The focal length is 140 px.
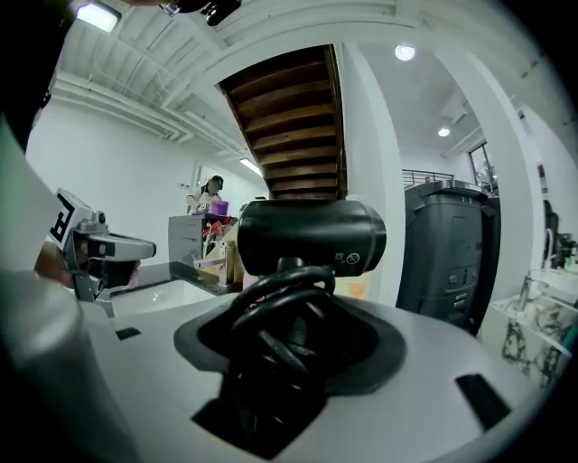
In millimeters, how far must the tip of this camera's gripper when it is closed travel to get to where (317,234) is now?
56

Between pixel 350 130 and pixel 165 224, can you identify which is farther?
pixel 165 224

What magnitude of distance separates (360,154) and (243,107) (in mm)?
1549

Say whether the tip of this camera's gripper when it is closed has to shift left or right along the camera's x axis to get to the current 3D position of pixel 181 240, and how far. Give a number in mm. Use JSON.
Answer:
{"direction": "left", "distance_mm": 784}

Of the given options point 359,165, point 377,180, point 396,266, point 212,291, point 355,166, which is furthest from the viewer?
point 355,166

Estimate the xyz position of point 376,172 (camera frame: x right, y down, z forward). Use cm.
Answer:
(44.7, -29.7, 61.2)

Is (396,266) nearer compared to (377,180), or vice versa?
(396,266)

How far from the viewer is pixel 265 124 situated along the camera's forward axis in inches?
58.46

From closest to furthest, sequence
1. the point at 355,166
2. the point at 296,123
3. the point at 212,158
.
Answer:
the point at 355,166
the point at 296,123
the point at 212,158

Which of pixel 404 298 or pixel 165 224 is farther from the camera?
pixel 165 224

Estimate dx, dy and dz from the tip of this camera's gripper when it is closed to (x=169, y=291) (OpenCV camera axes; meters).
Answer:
(-0.486, 0.202, 0.309)

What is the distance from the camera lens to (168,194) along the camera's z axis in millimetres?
1813

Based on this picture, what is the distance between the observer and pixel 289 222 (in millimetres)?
108

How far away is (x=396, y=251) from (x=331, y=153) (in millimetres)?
1660

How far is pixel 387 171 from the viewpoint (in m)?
0.51

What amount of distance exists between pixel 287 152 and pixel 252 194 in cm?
241.1

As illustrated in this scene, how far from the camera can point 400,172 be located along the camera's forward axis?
1.589 ft

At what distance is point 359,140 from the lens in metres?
0.92

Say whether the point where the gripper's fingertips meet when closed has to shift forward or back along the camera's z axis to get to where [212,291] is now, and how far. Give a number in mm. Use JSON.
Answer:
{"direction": "forward", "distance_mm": 300}

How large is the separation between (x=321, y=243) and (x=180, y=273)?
27.15 inches

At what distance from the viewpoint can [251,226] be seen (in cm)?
10.7

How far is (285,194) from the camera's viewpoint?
258.6 cm

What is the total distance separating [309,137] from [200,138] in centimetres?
227.6

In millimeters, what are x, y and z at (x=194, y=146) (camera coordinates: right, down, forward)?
(-1892, -1622, 2120)

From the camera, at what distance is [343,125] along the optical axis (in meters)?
1.55

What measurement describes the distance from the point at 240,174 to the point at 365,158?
342.1cm

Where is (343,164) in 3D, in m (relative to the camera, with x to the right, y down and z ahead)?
(0.918, -1.122, 2.135)
